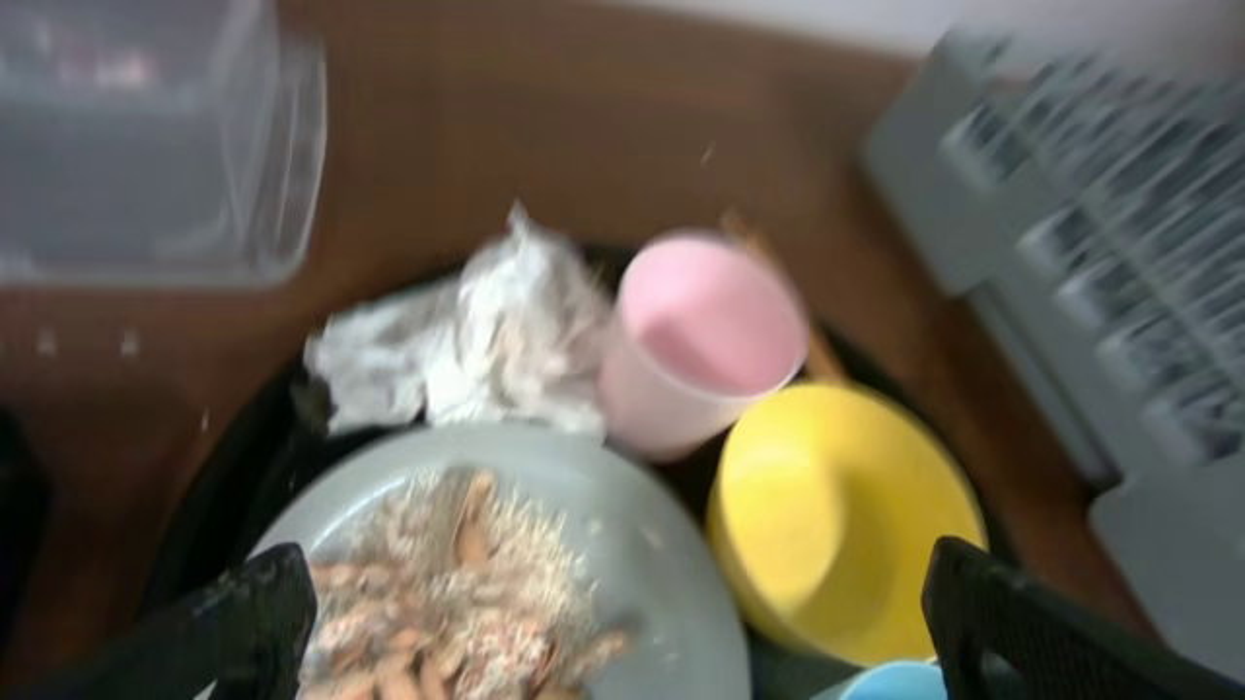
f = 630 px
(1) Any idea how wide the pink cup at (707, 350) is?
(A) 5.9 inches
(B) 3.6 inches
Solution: (B)
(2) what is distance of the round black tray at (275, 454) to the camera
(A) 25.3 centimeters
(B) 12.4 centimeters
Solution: (A)
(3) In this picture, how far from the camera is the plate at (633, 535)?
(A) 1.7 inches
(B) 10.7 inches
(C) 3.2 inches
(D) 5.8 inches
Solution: (B)
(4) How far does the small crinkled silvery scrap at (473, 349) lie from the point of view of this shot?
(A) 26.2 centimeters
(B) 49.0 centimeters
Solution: (A)
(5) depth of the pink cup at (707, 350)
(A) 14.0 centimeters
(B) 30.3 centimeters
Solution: (B)
